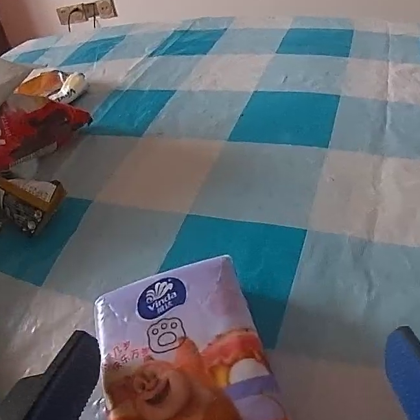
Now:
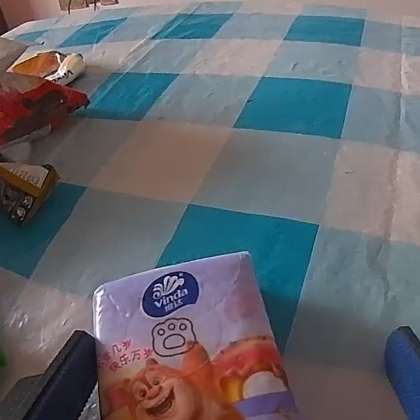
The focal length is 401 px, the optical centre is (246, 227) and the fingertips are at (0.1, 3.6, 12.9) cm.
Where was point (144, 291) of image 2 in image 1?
[138, 297]
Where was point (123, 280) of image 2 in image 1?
[121, 289]
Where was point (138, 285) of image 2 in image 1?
[133, 292]
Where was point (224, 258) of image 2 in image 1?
[208, 262]
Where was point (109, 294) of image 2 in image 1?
[109, 303]
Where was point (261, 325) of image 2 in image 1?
[243, 318]
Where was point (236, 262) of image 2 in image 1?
[218, 264]
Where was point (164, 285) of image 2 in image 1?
[155, 290]
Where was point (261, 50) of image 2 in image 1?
[253, 65]
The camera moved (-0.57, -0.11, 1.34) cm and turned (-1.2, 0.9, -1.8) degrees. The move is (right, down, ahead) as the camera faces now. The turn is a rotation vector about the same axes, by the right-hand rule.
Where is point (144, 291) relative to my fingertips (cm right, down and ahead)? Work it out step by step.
In image 1: (138, 297)
Lens distortion: too large to triangulate
Estimated depth ≈ 11.6 cm
Right of the camera ≈ -3.1 cm
Down from the camera ≈ 1.9 cm
Offset = (right, down, depth) − fingertips = (-3.1, 1.9, 11.6) − (0.1, 3.6, 12.9) = (-3.2, -1.7, -1.3) cm
Between the fingers? no
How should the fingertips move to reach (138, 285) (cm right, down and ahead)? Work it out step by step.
In image 1: (133, 292)
Lens distortion: too large to triangulate
Estimated depth ≈ 11.8 cm
Right of the camera ≈ -3.3 cm
Down from the camera ≈ 1.8 cm
Offset = (right, down, depth) − fingertips = (-3.3, 1.8, 11.8) − (0.1, 3.6, 12.9) = (-3.4, -1.8, -1.1) cm
Between the fingers? no
